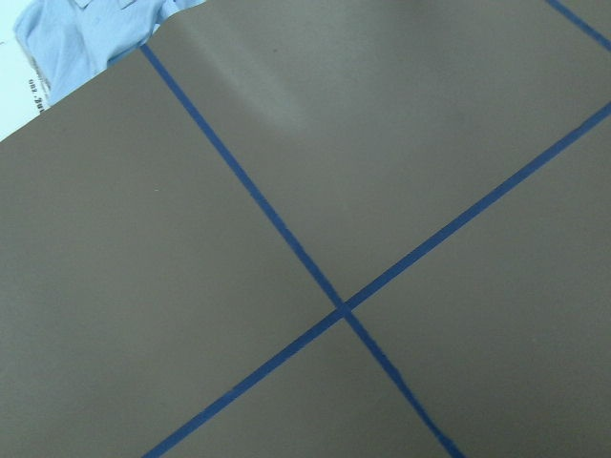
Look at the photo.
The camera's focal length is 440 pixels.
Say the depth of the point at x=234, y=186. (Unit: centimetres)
In this image, the depth of the point at x=234, y=186 is roughly 47.5 cm.
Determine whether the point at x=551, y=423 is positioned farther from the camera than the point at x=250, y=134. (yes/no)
No.
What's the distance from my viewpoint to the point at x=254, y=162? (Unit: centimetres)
The point at x=254, y=162 has a depth from the camera of 48.0 cm.
